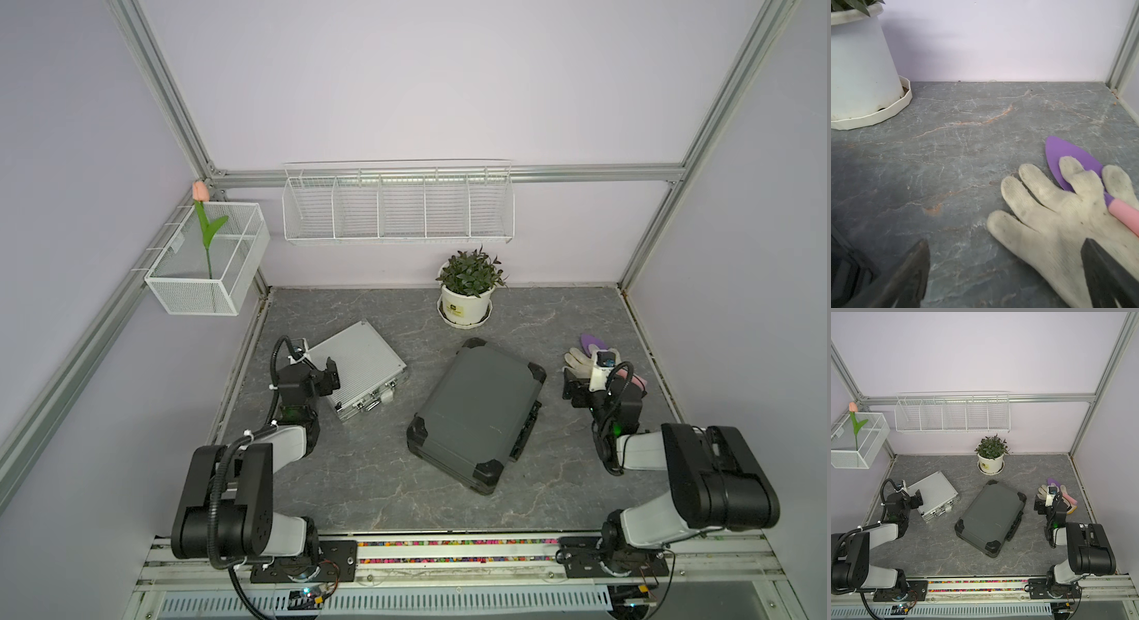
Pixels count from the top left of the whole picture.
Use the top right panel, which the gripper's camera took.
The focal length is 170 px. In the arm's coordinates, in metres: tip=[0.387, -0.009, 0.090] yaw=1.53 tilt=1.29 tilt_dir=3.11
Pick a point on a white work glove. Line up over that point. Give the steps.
White work glove: pixel (1063, 221)
Going straight down, the gripper lands at: (1007, 287)
Error right in the image ≈ 0.054 m
Error up in the image ≈ 0.045 m
Image right, in the arm's axes = (cos(yaw), sin(yaw)) = (cos(1.53), sin(1.53)) = (0.041, 0.999)
Image up, in the arm's axes = (-sin(yaw), cos(yaw)) = (-0.999, 0.041)
Move = error right * image right + error up * image up = 0.054 * (0.041, 0.999) + 0.045 * (-0.999, 0.041) = (-0.043, 0.056) m
Goal = tip + move = (0.387, -0.009) + (-0.043, 0.056) = (0.344, 0.047) m
Length of the move = sqrt((-0.043)^2 + 0.056^2) = 0.071 m
Lined up already (within 0.02 m)? 0.071 >= 0.02, so no
